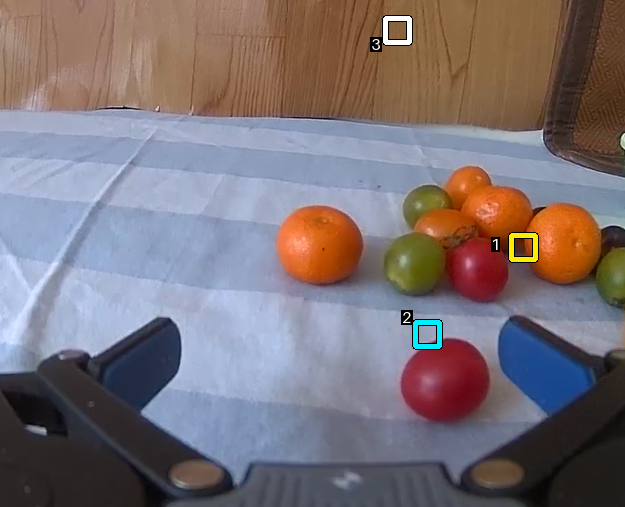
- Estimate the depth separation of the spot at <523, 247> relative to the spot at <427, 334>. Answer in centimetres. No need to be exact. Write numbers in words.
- Six centimetres.
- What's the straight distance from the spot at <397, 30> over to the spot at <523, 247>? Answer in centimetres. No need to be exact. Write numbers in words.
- Twenty-seven centimetres.
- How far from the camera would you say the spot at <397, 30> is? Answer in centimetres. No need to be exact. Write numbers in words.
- Forty-four centimetres.
